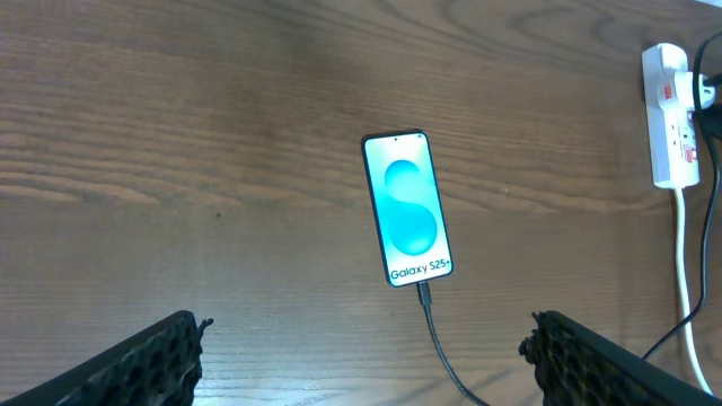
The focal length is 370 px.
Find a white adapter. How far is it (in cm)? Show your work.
Position in the image: (666, 69)
Endpoints: (664, 43), (678, 188)
Size in pixels = √((678 - 664)² + (188 - 43)²) = 146 px
Actual size ≈ 20.6 cm
Depth = focal length × actual size / size in pixels = 370 × 20.6 / 146 = 52.2 cm
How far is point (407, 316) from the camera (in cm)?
38.2
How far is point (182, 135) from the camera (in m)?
0.34
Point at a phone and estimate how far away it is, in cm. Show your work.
Position in the image: (397, 151)
Endpoints: (393, 133), (421, 280)
Size in pixels = √((421 - 393)² + (280 - 133)²) = 150 px
Actual size ≈ 15.8 cm
Depth = focal length × actual size / size in pixels = 370 × 15.8 / 150 = 39.0 cm
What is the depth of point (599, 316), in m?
0.46
